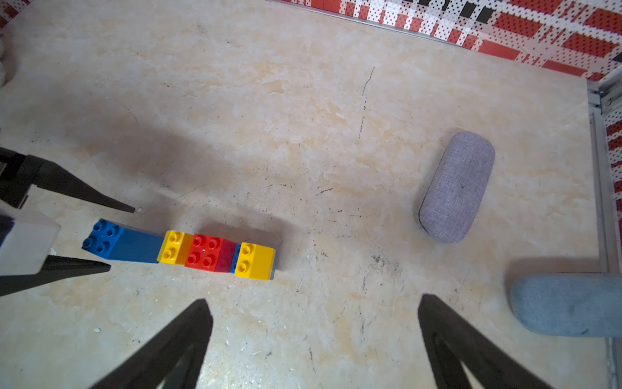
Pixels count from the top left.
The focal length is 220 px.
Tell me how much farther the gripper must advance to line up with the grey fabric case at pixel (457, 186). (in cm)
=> 19.5 cm
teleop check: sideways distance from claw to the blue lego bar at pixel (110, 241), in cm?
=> 21.1 cm left
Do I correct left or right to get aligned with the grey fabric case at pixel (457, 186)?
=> Right
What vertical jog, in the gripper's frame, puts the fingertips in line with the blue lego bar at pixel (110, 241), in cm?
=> 5.6 cm down
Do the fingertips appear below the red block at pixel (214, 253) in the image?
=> Yes
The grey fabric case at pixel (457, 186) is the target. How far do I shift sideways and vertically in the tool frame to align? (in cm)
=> 18.6 cm right, then 3.5 cm down
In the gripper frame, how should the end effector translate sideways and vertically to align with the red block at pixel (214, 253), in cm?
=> 10.2 cm left, then 6.5 cm down
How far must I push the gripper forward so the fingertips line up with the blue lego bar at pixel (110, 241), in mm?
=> 115 mm
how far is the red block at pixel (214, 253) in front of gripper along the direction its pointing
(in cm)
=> 10.9 cm
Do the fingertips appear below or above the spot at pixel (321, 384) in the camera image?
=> Above
